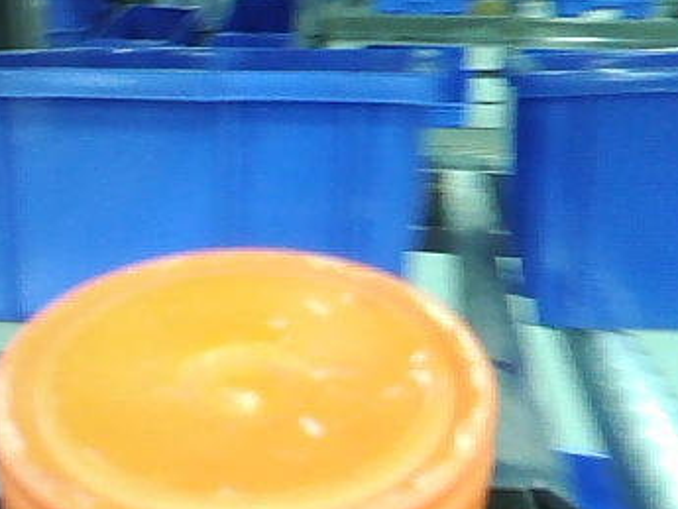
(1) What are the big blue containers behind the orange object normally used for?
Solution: Storing and carrying items
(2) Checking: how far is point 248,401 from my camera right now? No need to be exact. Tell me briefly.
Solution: 3 in, roughly.
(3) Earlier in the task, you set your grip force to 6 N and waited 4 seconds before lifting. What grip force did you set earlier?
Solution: 6 N
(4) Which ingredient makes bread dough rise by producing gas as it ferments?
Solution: Yeast
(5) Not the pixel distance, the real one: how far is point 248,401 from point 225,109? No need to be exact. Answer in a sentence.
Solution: I get 18 in.
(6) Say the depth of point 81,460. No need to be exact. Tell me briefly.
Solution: Close to 3 in.
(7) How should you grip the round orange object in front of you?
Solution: Firmly and evenly around its sides
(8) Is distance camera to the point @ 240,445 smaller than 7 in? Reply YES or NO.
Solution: YES.
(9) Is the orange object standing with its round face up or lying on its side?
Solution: It is standing upright with its round face up.
